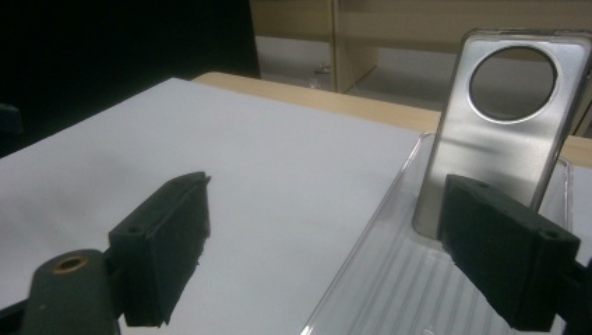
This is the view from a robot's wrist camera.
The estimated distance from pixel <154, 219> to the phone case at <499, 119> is 244 millimeters.
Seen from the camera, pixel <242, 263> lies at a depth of 262 millimeters.
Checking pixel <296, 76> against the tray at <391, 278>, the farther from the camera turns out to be pixel <296, 76>.
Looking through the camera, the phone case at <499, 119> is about 223 millimeters away.
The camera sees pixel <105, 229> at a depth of 314 millimeters.
